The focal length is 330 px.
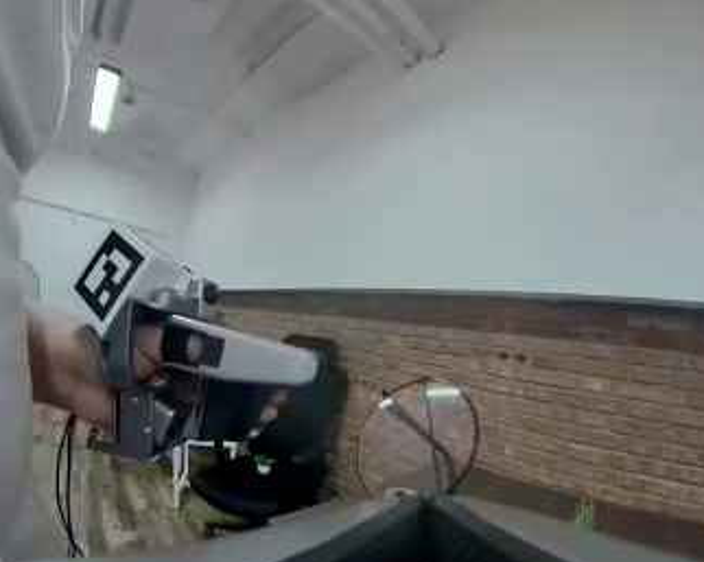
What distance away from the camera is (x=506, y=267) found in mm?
1057

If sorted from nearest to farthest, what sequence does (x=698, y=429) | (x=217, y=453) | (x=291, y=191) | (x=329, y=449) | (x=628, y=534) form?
(x=628, y=534) < (x=698, y=429) < (x=217, y=453) < (x=329, y=449) < (x=291, y=191)

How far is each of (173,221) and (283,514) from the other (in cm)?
425.0

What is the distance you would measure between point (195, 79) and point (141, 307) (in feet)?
11.190

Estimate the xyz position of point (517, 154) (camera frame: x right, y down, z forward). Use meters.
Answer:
(0.602, -0.505, 1.138)

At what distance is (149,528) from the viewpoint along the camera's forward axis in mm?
1396

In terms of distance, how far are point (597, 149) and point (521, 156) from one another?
0.931 ft

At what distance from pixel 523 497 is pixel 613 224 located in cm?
91.1

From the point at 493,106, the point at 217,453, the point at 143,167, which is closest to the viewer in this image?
the point at 493,106

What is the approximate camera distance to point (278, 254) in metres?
2.303

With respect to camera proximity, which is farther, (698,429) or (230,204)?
(230,204)

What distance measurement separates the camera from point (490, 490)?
837 mm

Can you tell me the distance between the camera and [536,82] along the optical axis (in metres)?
1.149

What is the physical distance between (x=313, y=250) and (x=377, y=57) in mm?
1397

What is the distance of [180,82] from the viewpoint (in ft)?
9.299

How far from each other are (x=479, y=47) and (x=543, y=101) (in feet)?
1.942

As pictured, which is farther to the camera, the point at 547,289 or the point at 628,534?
the point at 547,289

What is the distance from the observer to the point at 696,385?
1.971 ft

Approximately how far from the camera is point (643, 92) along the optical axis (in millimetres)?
811

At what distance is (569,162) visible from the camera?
972 millimetres

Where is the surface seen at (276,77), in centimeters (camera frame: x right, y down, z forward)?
(-67.0, -169.1, 265.7)

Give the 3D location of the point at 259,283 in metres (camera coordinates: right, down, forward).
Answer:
(-0.675, 0.007, 2.440)
